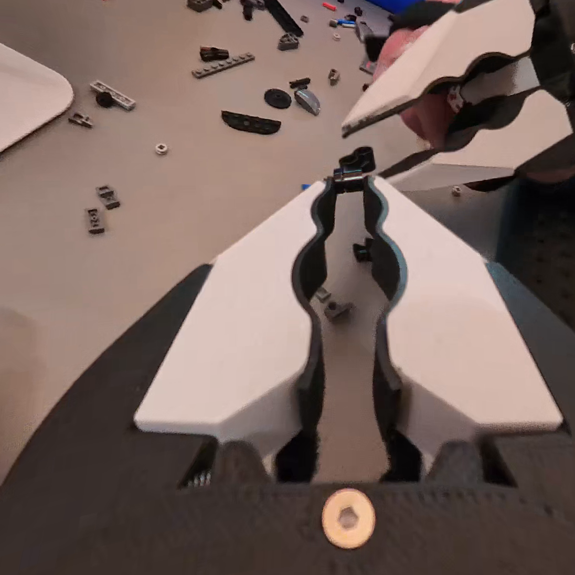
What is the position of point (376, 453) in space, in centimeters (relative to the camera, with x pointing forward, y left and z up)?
(23.7, -5.0, -8.7)

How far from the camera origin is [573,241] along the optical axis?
1.046 feet

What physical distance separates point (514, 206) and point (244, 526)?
0.353 meters

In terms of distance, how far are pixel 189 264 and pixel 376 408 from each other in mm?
136

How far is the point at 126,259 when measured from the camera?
26.1 centimetres

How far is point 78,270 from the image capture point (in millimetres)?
253

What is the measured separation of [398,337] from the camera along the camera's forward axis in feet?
0.252

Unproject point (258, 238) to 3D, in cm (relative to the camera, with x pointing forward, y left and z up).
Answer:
(10.4, 0.6, 1.3)

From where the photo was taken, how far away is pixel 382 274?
0.104 meters

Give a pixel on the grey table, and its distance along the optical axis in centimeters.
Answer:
(11, 267), 24.7 centimeters

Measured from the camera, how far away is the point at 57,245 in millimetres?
257

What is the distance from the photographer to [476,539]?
0.049m

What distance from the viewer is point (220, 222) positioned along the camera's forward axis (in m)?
0.285
